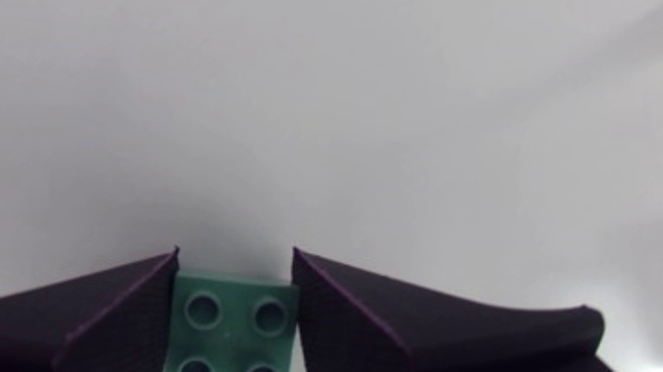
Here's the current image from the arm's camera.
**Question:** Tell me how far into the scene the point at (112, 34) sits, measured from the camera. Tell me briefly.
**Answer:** 10.9 cm from the camera.

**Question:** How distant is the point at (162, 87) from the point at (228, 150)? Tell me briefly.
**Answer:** Around 2.7 cm, point to point.

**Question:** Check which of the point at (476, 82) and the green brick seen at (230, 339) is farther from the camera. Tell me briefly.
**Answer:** Farther: the point at (476, 82)

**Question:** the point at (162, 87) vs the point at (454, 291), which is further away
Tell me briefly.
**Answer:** Probably the point at (454, 291).

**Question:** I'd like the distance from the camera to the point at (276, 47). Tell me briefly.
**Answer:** Somewhere near 12.7 cm.

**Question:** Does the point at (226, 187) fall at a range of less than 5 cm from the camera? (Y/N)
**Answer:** N

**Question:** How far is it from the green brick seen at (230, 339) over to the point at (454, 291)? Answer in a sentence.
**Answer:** They're about 8.2 cm apart.

